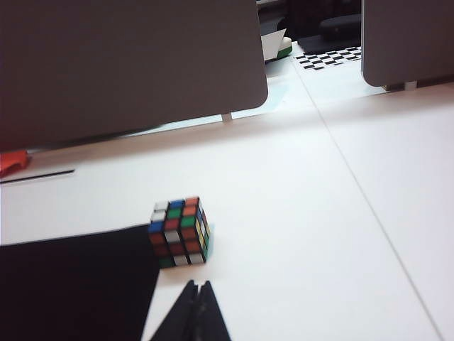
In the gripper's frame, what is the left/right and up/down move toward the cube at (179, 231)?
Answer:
5.3 centimetres to the left, then 16.4 centimetres down
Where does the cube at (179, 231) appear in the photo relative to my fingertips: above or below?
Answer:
above
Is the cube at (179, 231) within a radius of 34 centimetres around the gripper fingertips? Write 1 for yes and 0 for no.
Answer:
1
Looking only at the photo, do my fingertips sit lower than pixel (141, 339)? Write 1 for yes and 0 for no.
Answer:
0
